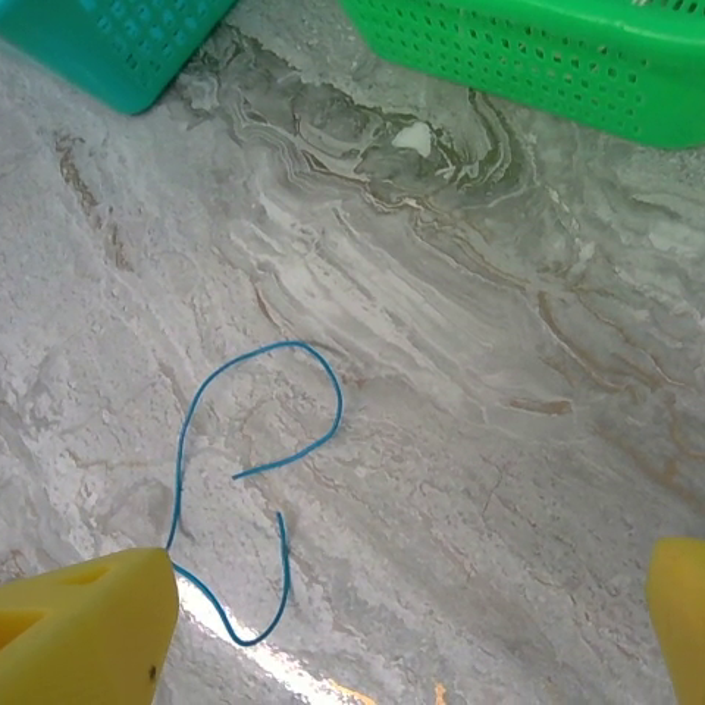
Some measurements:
Q: Sorting the image centre and the teal basket at pixel (119, 50) by x ascending, which comes first, the centre or the object?
A: The object.
Q: If the teal basket at pixel (119, 50) were shoved to the right across the picture, would it head toward the middle or the edge?
A: The middle.
